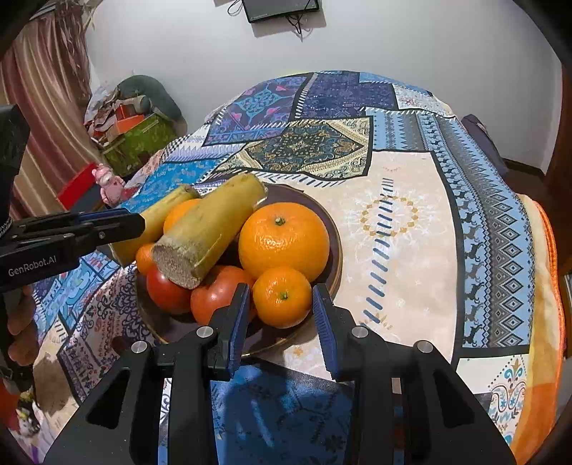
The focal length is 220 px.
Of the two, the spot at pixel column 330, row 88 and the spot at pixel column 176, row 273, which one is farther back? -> spot at pixel column 330, row 88
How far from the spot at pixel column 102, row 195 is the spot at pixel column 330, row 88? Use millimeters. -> 1017
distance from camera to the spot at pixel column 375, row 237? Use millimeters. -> 175
